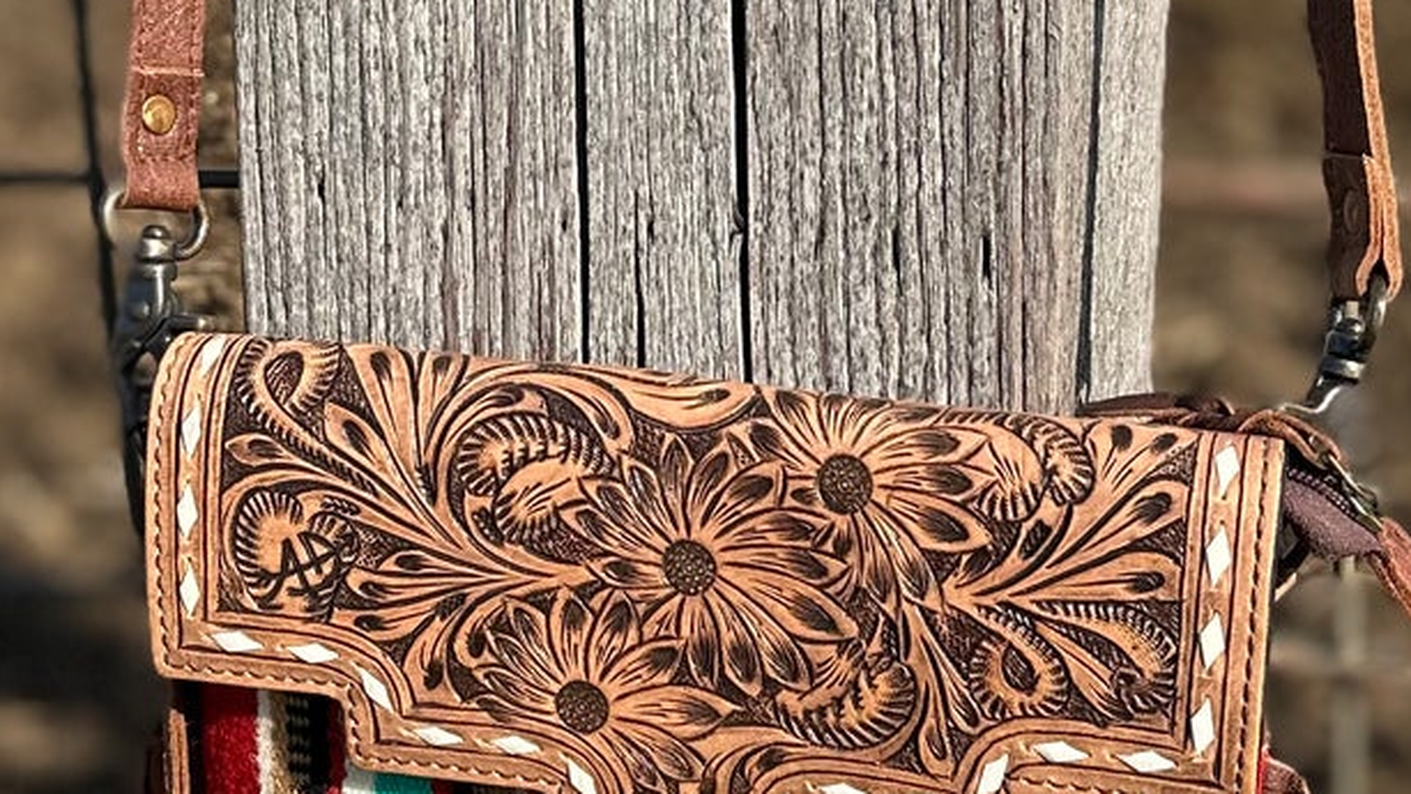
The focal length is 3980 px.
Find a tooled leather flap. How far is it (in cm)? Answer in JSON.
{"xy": [714, 599], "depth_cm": 81.2}
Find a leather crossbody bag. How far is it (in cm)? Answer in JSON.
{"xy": [790, 781], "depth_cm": 81.3}
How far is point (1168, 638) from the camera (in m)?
0.788
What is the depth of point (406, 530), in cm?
83.4
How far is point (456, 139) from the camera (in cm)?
86.4
